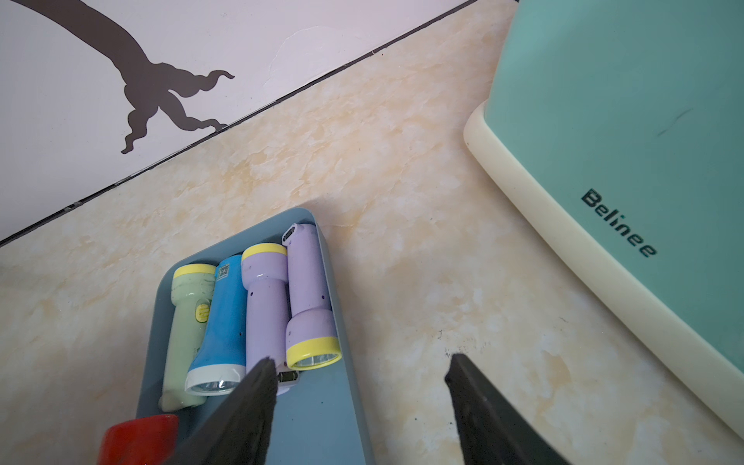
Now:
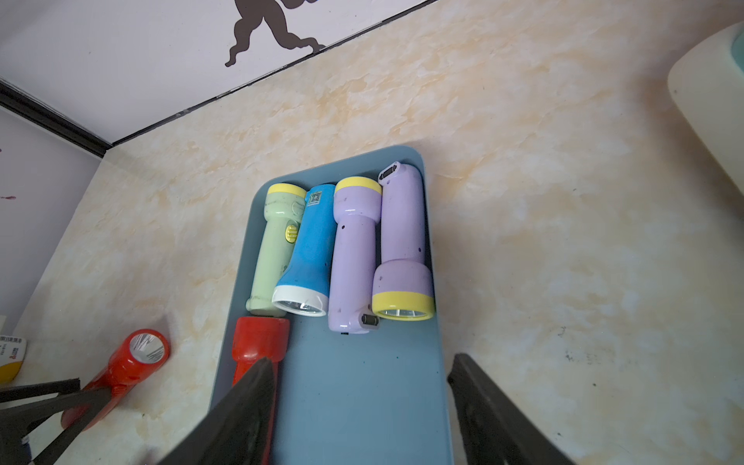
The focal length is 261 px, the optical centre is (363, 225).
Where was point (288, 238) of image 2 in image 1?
[199, 318]
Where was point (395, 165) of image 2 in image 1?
[294, 227]
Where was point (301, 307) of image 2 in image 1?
[220, 386]
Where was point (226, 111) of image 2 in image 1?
[126, 198]
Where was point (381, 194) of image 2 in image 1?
[286, 254]
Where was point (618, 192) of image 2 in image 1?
[458, 215]
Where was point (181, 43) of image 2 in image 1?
[64, 139]
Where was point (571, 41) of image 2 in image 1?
[413, 109]
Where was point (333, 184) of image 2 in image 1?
[240, 254]
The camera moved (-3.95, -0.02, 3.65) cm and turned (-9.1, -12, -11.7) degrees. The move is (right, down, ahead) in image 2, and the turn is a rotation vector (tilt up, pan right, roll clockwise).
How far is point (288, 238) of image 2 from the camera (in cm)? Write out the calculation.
In image 1: (199, 318)
Lens distortion: small
With the camera's turn undone = (199, 318) rotated by (9.1, 12, 11.7) degrees = (262, 242)
Disparity in x = 262 - 288 = -26 px
Pixels from centre = 262 - 363 = -101 px
Depth = (focal length * move right - pixels from centre * move ahead) / disparity = (261 * (-3.95) - (-101) * 3.65) / (-26) = (-1030.95 - (-368.65)) / (-26) = -662.3 / (-26) = 25.5 cm
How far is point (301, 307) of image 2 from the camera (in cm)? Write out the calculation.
In image 1: (220, 386)
Lens distortion: small, but non-square pixels can throw off triangulation
Estimated depth ≈ 23.3 cm
